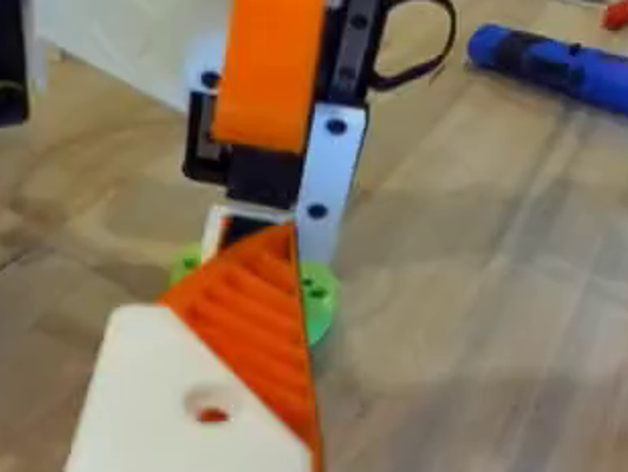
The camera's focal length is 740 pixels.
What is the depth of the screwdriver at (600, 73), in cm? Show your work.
True span: about 4.6 cm
Endpoints: (591, 105), (607, 51)
Span in pixels = sqrt((607 - 591)^2 + (105 - 51)^2) = 56 px
Depth = focal length * true span / span in pixels = 740 * 4.6 / 56 = 60.8 cm
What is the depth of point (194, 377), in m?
0.16
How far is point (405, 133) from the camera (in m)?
0.57
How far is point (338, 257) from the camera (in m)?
0.44
